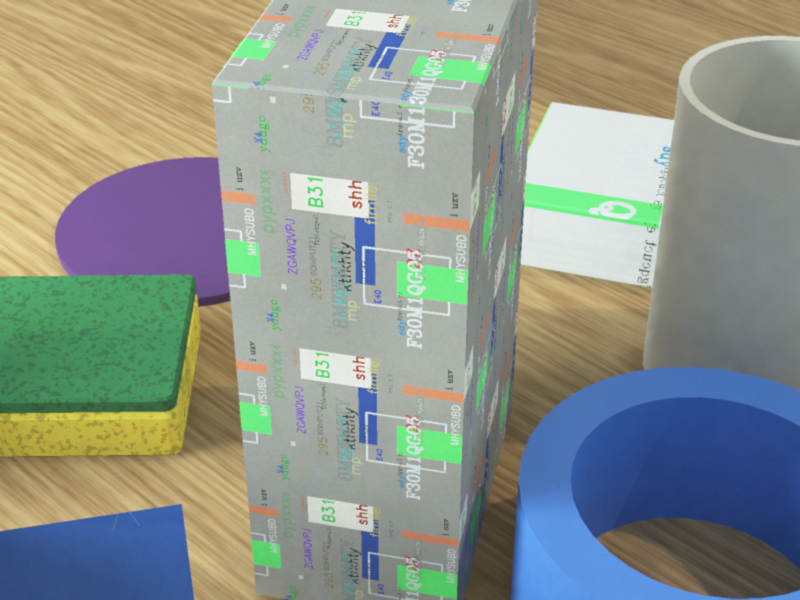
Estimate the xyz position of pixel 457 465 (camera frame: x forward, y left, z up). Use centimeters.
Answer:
(35.7, -1.5, -4.2)

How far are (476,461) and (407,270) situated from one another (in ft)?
0.275

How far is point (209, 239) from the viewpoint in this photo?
54.7cm

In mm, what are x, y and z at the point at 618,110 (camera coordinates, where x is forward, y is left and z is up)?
(2171, -337, 293)

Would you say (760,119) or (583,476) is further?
(760,119)

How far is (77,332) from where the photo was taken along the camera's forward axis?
0.464 metres

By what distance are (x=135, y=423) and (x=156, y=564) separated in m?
0.102

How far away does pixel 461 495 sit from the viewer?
0.365m

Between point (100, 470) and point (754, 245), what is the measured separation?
0.215 metres

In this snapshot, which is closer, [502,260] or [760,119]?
[502,260]

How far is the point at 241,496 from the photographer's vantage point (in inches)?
17.22

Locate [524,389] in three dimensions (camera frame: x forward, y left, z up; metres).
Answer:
(0.479, -0.042, -0.031)

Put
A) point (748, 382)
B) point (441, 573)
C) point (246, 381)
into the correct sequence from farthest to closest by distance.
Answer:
1. point (748, 382)
2. point (441, 573)
3. point (246, 381)

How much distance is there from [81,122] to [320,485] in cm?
31.3

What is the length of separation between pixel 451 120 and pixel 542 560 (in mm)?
121

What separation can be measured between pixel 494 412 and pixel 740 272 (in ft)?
0.283

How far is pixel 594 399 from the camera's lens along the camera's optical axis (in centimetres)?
40.1

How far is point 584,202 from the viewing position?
521 millimetres

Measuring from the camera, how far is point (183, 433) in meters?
0.456

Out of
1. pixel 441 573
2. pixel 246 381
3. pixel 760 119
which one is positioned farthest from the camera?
pixel 760 119

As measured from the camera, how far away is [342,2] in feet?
1.118

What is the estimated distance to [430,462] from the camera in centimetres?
35.9

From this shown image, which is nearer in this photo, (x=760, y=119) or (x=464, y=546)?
(x=464, y=546)
